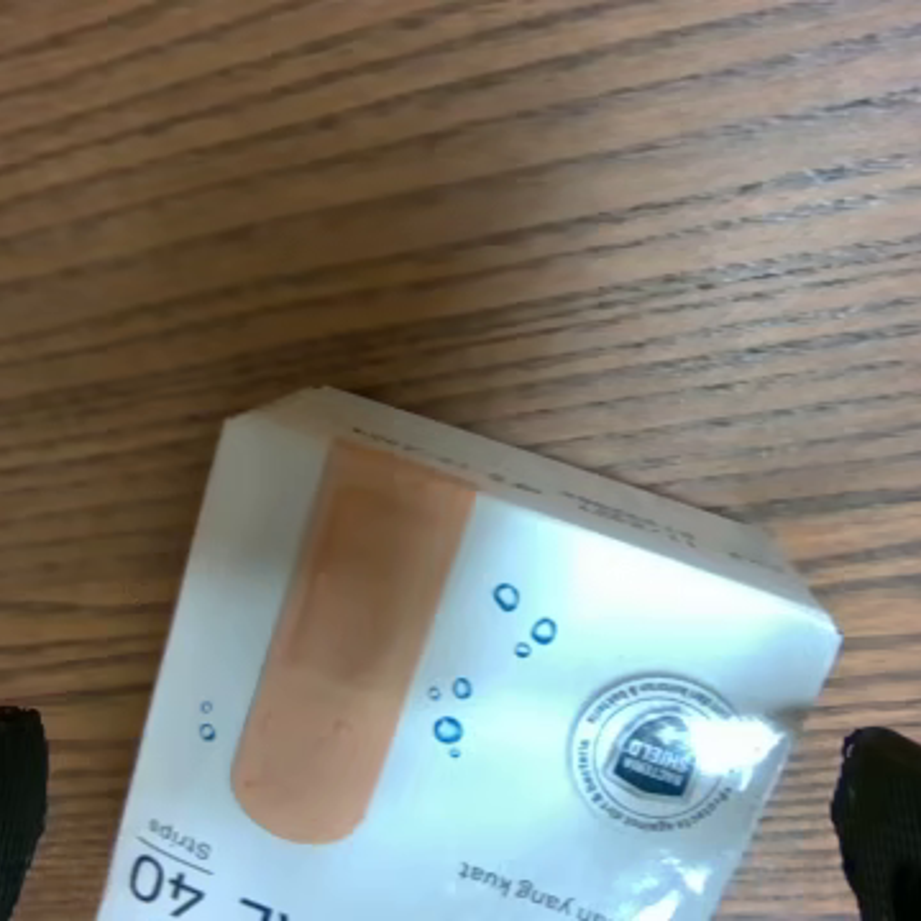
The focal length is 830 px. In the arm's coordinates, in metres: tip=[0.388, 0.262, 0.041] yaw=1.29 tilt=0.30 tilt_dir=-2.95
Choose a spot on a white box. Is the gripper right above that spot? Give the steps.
White box: pixel (495, 745)
Going straight down, the gripper lands at: (444, 705)
Gap right in the image ≈ 0.007 m
Gap up in the image ≈ -0.005 m
Image right, in the arm's axes = (cos(yaw), sin(yaw)) = (cos(1.29), sin(1.29)) = (0.277, 0.961)
Image up, in the arm's axes = (-sin(yaw), cos(yaw)) = (-0.961, 0.277)
Move = gap right × image right + gap up × image up = 0.007 × (0.277, 0.961) + (-0.005) × (-0.961, 0.277) = (0.007, 0.005) m
New position = tip + move = (0.388, 0.262) + (0.007, 0.005) = (0.395, 0.267) m
Length of the move = √(0.007² + 0.005²) = 0.009 m
Lined up (within 0.02 m)? 0.009 < 0.02, so yes
